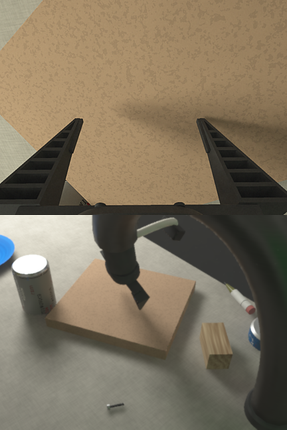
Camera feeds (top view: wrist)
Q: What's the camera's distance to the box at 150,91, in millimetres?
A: approximately 157 millimetres
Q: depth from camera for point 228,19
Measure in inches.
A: approximately 4.9 inches
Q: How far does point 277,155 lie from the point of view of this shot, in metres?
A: approximately 0.160 metres
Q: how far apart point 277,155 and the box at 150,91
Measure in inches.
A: approximately 4.7 inches
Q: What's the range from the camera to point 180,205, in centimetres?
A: approximately 8.1 centimetres
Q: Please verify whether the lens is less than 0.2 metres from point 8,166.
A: no
